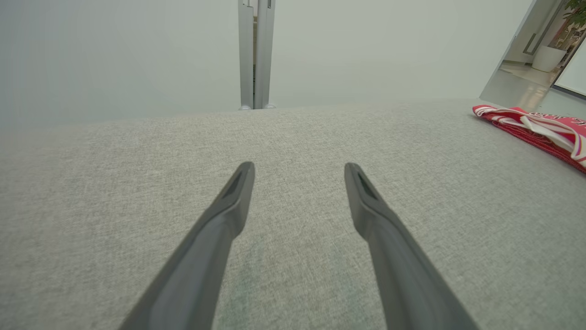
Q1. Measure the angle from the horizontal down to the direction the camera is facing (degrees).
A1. 37

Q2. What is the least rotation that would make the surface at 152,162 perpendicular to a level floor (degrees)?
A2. 90

